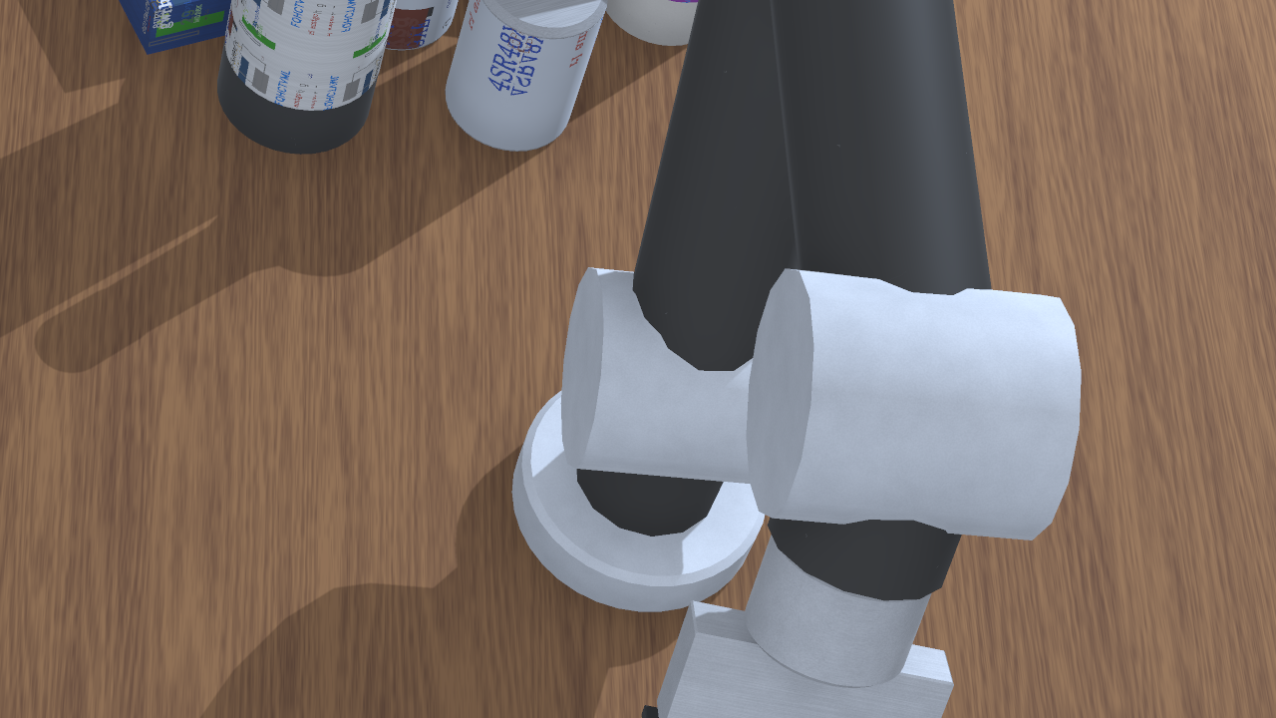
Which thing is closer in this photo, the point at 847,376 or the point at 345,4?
the point at 847,376

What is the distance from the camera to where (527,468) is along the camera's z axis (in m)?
1.60

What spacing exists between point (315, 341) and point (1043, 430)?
1.847 ft

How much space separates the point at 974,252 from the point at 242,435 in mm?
510

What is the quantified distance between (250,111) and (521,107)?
0.497 ft

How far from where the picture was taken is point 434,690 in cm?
155.5

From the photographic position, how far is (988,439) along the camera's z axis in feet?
3.94

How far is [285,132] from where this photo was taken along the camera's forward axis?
1709mm

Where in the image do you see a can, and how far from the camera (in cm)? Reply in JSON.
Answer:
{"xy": [520, 69], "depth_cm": 169.7}

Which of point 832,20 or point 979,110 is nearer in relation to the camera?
point 832,20

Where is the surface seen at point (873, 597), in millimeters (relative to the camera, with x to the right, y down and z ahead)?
(96, 97, 1244)

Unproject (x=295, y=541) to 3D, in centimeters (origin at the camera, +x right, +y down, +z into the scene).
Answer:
(-17.7, 9.5, 158.5)

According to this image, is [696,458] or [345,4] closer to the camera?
[696,458]

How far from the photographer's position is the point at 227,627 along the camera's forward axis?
1.55 m

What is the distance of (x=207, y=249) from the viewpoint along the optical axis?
1675 millimetres

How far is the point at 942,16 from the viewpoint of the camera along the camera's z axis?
1.29m

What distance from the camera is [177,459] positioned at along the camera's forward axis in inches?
62.86

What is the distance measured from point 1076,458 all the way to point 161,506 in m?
0.52
